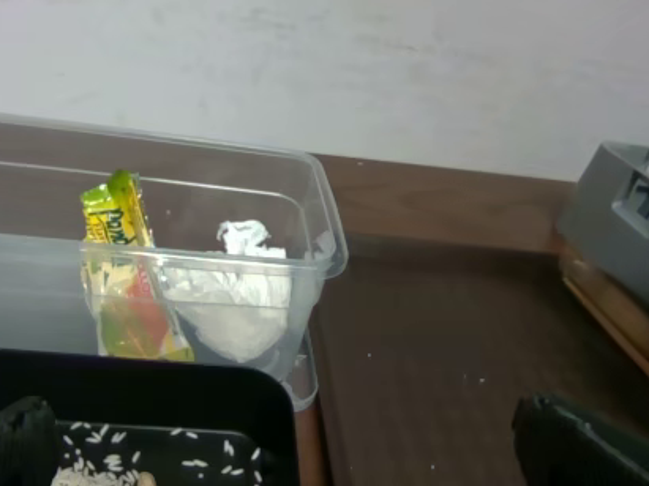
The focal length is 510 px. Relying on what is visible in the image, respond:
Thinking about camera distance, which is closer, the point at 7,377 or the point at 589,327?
the point at 7,377

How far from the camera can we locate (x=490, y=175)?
2.227 ft

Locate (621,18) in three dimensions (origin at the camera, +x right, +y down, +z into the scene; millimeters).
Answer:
(335, -256, 604)

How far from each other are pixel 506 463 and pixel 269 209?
218 millimetres

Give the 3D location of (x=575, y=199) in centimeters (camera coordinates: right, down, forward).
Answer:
(26.8, -4.7, 57.1)

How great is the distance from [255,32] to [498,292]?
0.355m

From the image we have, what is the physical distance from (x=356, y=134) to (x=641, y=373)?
0.376m

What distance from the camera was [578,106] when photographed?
657mm

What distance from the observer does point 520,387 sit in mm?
353

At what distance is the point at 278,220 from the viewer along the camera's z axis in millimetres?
368

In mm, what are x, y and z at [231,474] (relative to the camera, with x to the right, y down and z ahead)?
(-47, 116, 254)

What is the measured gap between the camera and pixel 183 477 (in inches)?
9.72

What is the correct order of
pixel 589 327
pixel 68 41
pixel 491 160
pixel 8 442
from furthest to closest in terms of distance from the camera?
pixel 491 160
pixel 68 41
pixel 589 327
pixel 8 442

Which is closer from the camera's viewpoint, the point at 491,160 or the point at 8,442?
the point at 8,442

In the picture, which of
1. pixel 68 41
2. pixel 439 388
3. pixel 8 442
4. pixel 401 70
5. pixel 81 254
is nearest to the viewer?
pixel 8 442

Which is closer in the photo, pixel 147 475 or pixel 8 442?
pixel 8 442

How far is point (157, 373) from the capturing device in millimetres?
252

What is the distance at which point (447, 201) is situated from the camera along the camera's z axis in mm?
586

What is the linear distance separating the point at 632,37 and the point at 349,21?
0.338 meters

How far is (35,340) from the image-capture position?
265 millimetres

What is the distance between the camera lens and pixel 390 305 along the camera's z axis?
1.305 ft

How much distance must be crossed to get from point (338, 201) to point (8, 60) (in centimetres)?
37.1

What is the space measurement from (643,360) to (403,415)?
20.8 centimetres
